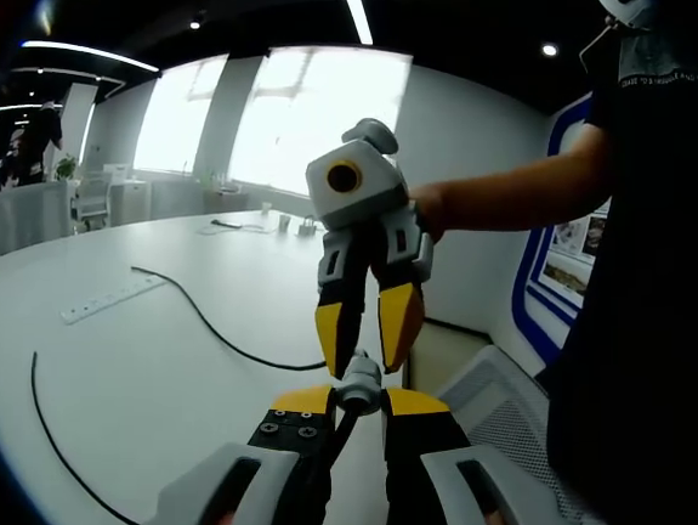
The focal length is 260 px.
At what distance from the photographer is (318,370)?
0.402 meters

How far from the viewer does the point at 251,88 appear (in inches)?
97.71

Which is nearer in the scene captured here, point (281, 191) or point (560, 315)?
point (560, 315)

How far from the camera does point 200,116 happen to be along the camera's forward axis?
9.038 ft

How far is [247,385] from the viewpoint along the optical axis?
1.048 feet

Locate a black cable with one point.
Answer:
[340,433]

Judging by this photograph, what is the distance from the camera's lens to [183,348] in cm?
34.1

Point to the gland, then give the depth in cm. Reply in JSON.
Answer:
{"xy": [361, 384], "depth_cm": 10.9}

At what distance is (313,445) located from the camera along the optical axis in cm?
6.4

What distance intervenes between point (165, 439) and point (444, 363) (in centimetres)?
209.8

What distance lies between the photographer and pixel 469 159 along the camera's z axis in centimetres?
212.7

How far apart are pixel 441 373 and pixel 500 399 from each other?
5.793 ft

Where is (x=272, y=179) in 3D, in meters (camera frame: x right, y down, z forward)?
(-0.861, -0.937, 2.704)

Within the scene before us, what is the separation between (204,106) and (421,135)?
2948 mm

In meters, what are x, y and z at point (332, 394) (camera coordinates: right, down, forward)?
(-0.008, 0.056, 0.100)

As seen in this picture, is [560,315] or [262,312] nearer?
[262,312]

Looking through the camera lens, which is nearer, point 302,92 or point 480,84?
point 480,84

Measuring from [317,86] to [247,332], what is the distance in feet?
9.330

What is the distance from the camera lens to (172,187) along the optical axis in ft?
5.283
